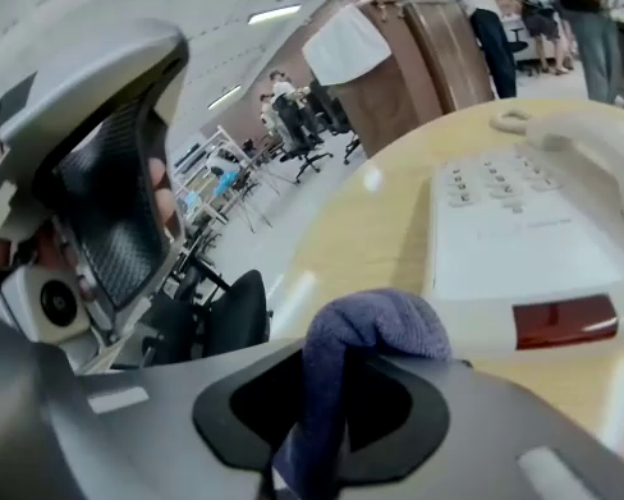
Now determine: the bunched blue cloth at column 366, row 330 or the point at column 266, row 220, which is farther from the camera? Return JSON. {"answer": "point at column 266, row 220"}
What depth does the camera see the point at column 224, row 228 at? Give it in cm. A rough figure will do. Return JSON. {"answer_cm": 395}
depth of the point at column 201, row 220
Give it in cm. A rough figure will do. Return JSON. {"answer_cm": 412}
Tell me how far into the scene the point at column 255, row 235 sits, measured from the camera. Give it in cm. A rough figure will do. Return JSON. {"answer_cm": 259}
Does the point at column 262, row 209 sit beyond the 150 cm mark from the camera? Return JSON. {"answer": true}
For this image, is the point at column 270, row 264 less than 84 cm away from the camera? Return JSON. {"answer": false}
